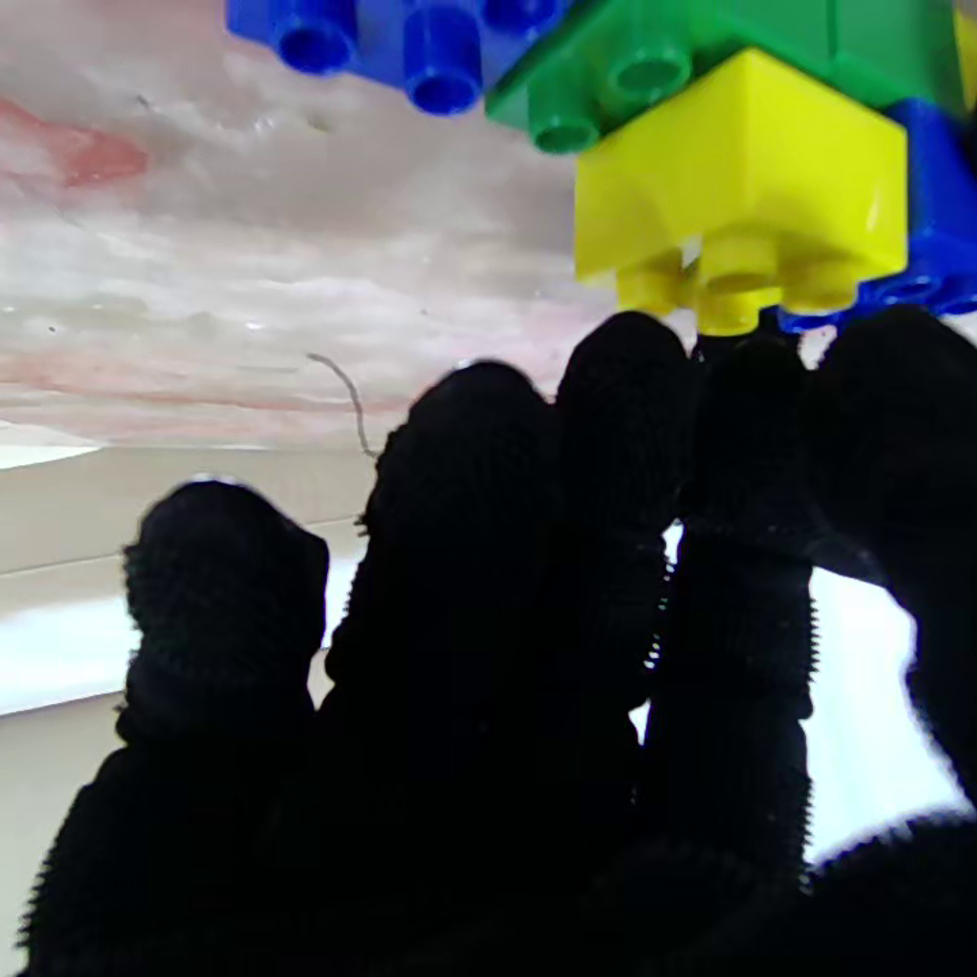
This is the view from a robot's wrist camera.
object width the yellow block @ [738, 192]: 43 mm.
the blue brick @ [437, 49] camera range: 82 mm.
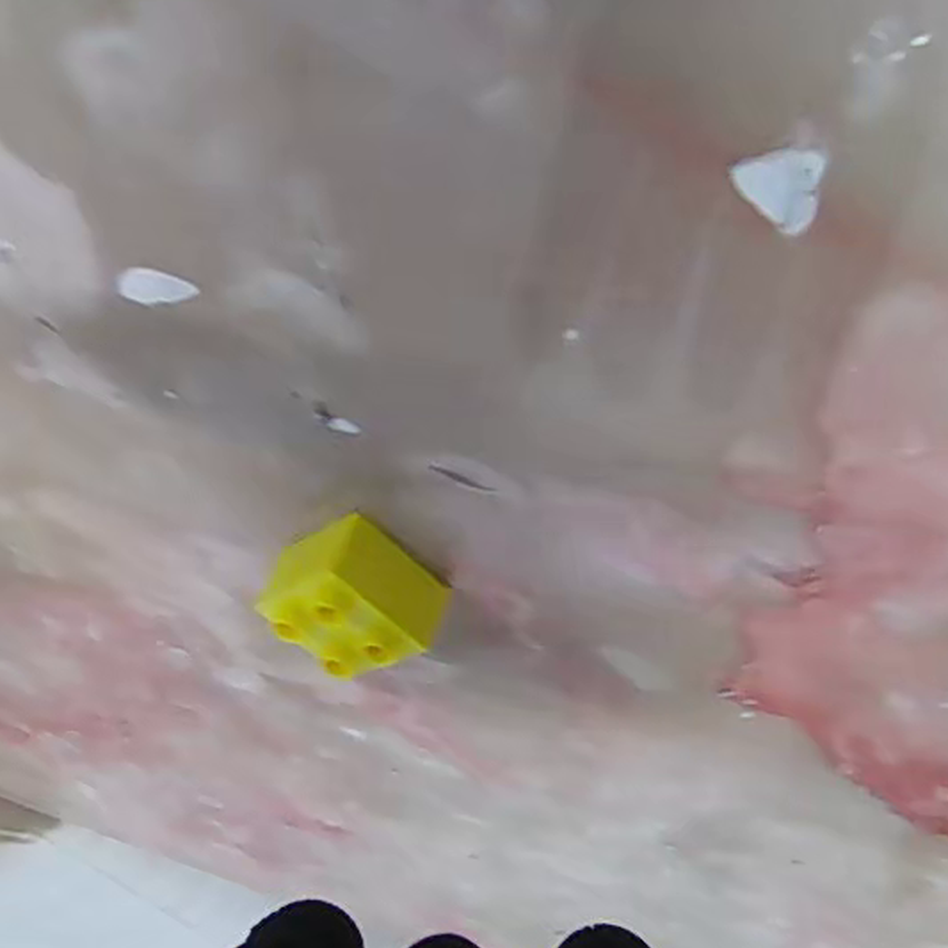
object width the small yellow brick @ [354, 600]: 41 mm.
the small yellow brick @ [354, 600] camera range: 222 mm.
